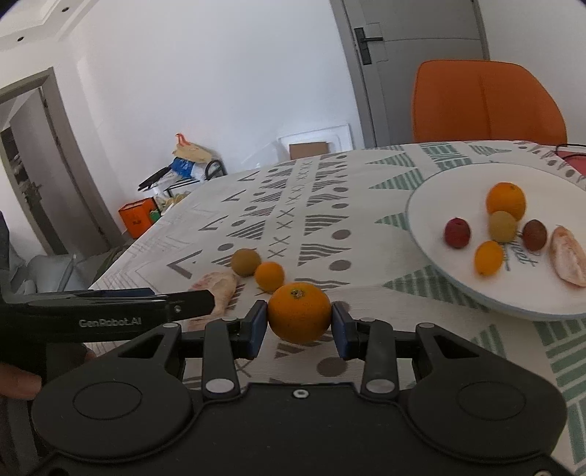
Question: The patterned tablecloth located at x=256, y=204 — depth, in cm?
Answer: 38.4 cm

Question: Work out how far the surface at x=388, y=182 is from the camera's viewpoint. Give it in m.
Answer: 0.331 m

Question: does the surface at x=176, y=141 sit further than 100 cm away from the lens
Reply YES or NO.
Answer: YES

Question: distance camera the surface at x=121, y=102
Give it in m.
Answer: 1.686 m

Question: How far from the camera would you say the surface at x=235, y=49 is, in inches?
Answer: 54.1 in

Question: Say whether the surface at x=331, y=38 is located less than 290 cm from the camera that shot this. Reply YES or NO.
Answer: YES

